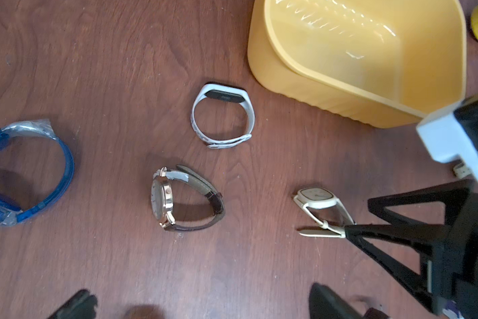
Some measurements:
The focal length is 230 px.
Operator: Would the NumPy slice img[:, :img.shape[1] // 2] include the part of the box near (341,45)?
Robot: no
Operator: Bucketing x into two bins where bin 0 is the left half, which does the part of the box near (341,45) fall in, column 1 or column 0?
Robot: column 1
